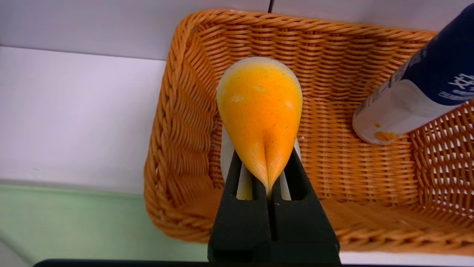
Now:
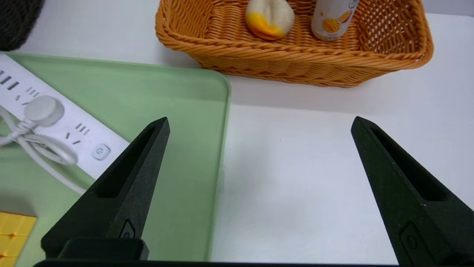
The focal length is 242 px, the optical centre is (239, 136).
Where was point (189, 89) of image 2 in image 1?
hidden
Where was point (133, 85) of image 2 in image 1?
[115, 228]
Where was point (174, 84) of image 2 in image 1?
hidden
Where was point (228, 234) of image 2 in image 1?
out of view
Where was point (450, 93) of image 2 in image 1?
out of view
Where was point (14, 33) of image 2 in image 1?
out of view
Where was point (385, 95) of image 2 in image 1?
hidden
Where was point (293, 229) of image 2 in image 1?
out of view
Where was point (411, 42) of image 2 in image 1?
out of view
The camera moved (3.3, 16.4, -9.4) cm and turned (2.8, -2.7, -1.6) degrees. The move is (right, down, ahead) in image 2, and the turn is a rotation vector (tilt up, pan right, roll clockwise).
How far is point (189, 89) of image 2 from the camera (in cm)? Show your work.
Same point in image 1: hidden, so can't triangulate
Depth ≈ 32.3 cm
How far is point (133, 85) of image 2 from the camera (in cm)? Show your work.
Same point in image 1: (115, 228)
Lens distortion: small
Corrected for the turn = (115, 228) rotated by (-2.8, 2.7, 1.6) degrees = (124, 236)
Disparity in y = 236 − 85 = 151 px
Pixels from centre = 236 − 136 = 100 px
Depth = (focal length × move down − pixels from centre × move ahead) ÷ disparity = (242 × 16.4 − 100 × (-9.4)) ÷ 151 = (3968.8 − (-940)) ÷ 151 = 4908.8 ÷ 151 = 32.5 cm
